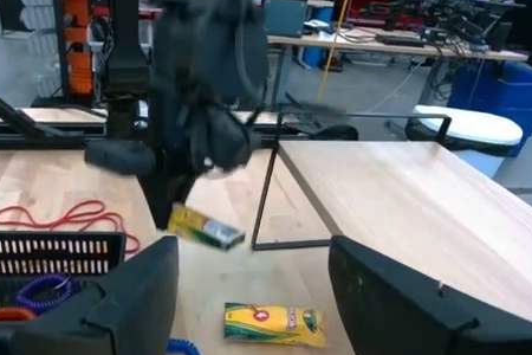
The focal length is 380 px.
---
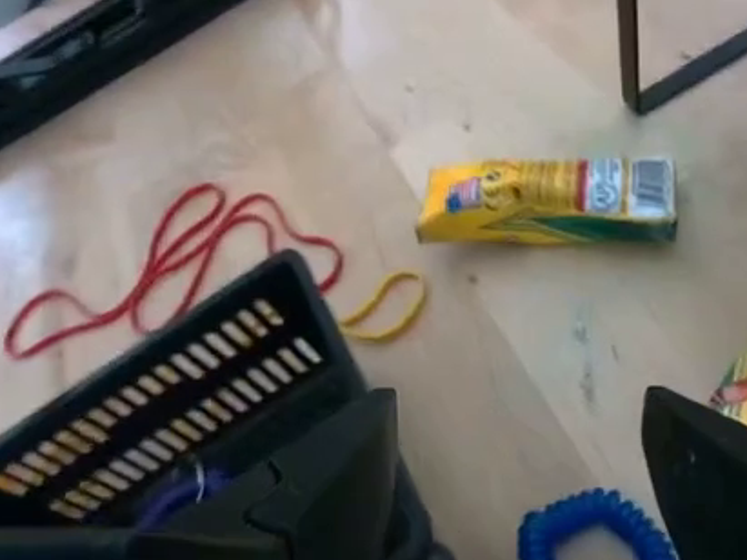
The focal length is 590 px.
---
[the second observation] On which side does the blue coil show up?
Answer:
right
